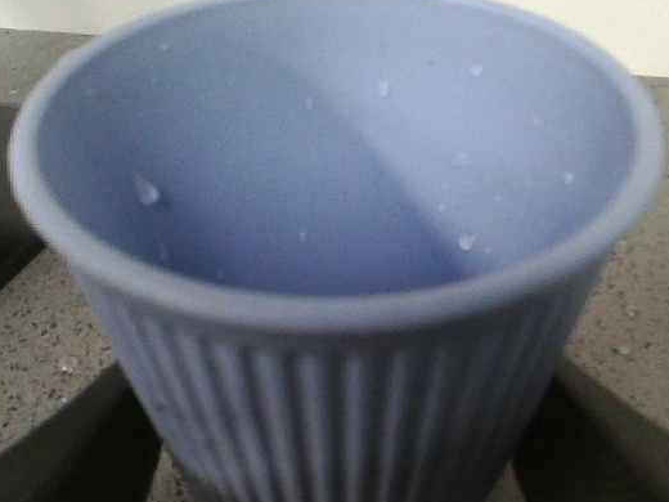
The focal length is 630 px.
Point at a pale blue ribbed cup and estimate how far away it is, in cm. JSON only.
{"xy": [336, 207], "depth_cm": 13.0}
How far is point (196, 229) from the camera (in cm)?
11.8
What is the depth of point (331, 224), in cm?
13.2
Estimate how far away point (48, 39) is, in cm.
44.6
